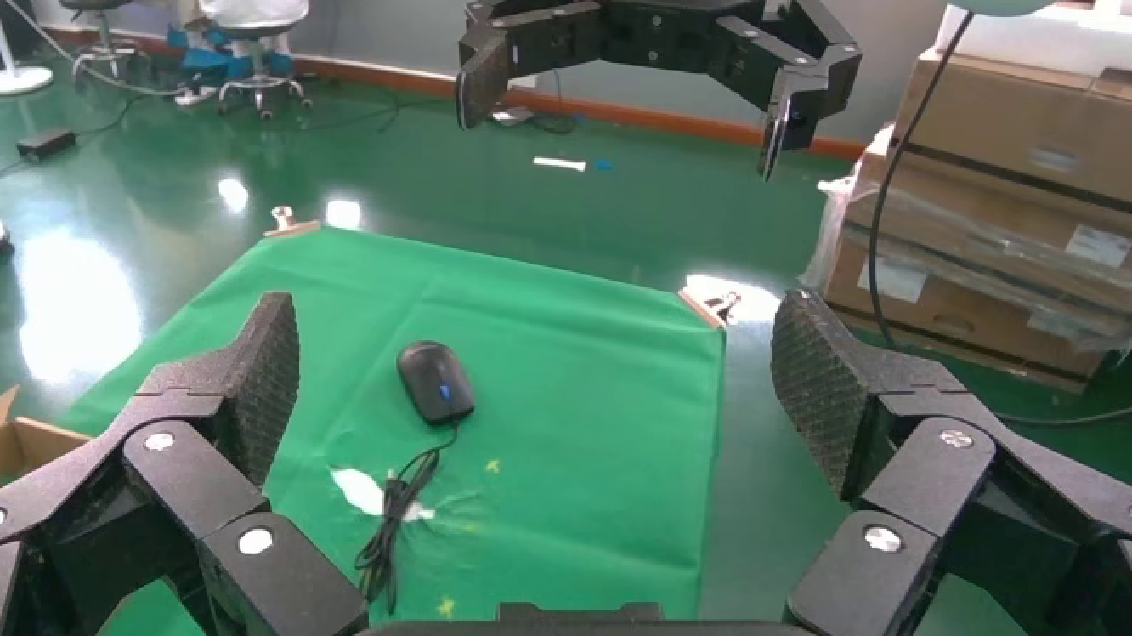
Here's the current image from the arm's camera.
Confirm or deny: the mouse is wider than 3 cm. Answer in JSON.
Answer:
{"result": true}
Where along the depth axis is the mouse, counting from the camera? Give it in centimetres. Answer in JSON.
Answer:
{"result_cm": 75.0}
